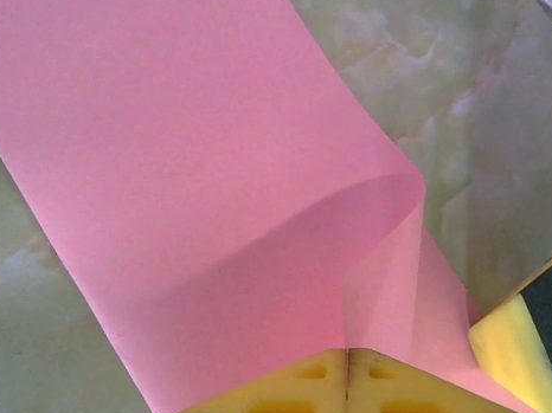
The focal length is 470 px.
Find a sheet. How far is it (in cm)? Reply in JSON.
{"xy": [188, 153], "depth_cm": 13.6}
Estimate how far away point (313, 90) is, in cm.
15.9
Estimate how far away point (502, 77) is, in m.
0.199
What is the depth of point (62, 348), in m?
0.110
